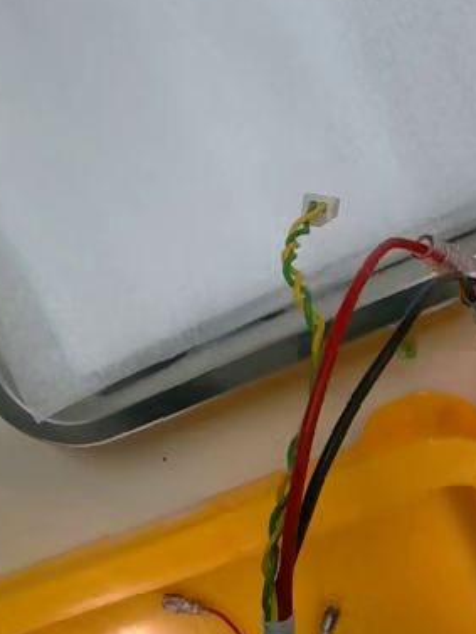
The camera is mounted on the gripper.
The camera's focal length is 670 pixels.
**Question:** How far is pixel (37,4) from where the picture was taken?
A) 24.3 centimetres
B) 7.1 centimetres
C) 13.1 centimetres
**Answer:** A

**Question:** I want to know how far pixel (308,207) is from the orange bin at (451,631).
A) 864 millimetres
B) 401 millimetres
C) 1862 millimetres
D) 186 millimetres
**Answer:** D

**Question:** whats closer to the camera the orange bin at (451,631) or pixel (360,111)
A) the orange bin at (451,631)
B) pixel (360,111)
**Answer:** B

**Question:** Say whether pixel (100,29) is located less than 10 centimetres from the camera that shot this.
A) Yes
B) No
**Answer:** B

